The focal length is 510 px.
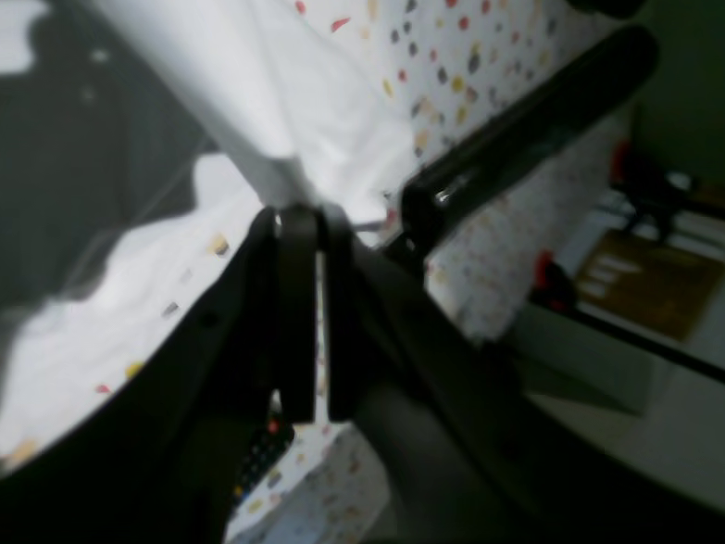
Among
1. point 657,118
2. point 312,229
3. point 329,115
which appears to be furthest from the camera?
point 657,118

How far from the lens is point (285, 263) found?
92mm

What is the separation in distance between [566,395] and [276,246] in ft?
7.10

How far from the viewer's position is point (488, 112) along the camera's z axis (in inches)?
15.96

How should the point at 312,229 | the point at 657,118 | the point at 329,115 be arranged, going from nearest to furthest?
the point at 312,229, the point at 329,115, the point at 657,118

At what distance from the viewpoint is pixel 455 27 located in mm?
331

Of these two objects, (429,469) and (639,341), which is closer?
(429,469)

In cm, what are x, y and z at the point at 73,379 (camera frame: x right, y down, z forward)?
(-12.8, 4.8, 21.4)

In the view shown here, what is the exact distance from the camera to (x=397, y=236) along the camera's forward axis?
0.37 m

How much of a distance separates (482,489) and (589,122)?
495 millimetres

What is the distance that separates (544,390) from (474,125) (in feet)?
6.14

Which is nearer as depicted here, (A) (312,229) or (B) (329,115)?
(A) (312,229)

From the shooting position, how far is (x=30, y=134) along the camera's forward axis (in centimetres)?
16.6

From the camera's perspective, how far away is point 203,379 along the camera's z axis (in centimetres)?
6.7

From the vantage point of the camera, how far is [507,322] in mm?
640

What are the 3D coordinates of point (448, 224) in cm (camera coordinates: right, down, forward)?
(5.8, -3.3, 35.7)

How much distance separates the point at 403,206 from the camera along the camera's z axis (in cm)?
35.7

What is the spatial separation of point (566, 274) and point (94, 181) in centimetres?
59.4

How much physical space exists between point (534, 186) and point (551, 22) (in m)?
0.17

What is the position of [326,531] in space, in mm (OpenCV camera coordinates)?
(-32, 220, 437)

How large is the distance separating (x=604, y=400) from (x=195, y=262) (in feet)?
6.78

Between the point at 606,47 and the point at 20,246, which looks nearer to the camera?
the point at 20,246

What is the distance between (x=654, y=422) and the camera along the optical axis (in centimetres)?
193.2
